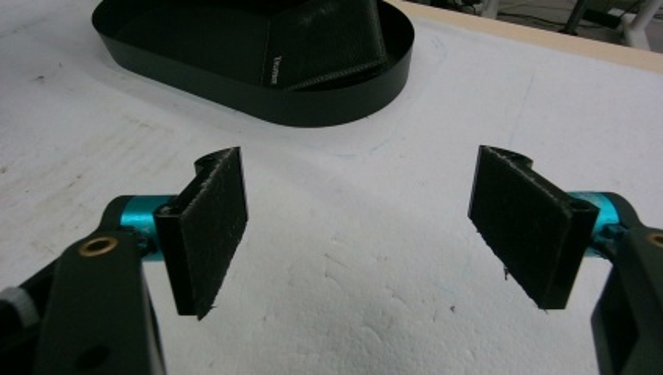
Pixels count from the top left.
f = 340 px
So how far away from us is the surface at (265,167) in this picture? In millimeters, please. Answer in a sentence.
Relative to the camera, the surface at (265,167) sits at a depth of 215 mm.
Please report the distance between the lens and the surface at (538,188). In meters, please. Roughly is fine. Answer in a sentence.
The estimated depth of the surface at (538,188) from the camera is 0.08 m.
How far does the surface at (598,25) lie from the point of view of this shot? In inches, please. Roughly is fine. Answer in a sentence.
The distance between the lens and the surface at (598,25) is 61 in.
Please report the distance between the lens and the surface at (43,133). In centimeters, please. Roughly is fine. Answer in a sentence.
The depth of the surface at (43,133) is 25 cm.
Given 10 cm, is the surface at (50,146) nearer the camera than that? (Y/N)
N.
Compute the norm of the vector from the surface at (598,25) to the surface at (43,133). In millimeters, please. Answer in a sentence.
The straight-line distance between the surface at (598,25) and the surface at (43,133) is 2079 mm.
